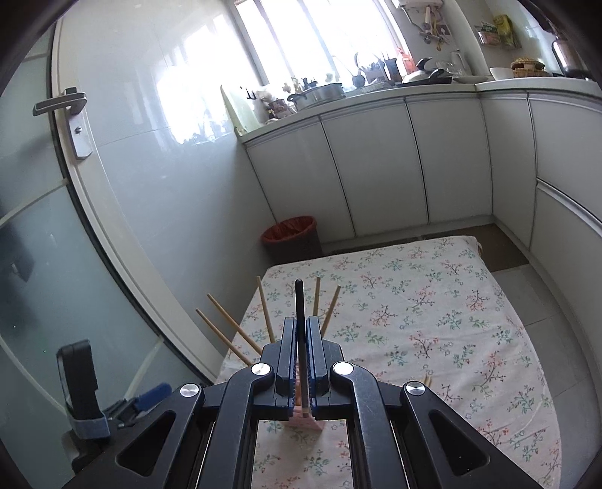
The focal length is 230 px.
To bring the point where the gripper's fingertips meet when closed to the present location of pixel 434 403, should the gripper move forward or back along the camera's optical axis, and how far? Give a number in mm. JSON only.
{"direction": "back", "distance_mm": 73}

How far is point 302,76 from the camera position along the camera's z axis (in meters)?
1.243

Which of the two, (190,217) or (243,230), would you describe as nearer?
(190,217)

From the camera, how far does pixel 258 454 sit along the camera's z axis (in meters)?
0.269

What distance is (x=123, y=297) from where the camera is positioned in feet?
1.101

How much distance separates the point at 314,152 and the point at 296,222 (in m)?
0.357

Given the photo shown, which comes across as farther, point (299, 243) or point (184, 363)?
point (299, 243)

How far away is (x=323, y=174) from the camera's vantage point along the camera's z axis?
1.041 meters

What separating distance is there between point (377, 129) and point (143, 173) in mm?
922

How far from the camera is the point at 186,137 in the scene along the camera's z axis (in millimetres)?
664

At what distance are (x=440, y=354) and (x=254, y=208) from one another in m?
0.966

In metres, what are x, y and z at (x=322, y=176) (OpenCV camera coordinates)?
(0.095, -0.419, 1.049)

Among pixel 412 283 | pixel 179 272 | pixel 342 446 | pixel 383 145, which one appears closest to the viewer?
pixel 342 446

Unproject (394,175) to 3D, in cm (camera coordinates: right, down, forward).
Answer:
(43.1, -41.5, 96.5)

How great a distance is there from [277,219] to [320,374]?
1.198 m

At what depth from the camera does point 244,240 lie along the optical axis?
94.8 cm

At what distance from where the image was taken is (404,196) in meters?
1.012

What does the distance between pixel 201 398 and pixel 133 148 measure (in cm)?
69.0

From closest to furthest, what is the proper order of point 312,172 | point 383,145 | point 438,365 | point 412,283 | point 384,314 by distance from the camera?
point 438,365
point 384,314
point 412,283
point 383,145
point 312,172

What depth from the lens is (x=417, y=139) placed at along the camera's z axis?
0.840 meters

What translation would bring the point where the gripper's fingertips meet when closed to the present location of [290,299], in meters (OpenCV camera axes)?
(-0.031, 0.051, 0.441)

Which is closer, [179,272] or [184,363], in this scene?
[184,363]

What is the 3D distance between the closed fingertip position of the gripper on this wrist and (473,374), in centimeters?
32.0

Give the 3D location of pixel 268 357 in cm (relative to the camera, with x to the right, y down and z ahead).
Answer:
(-1.4, 3.8, 9.0)

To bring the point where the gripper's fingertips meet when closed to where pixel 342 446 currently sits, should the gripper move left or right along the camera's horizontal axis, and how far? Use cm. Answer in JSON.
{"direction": "right", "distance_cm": 5.7}

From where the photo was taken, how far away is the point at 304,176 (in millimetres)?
1064

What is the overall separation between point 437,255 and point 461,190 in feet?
2.300
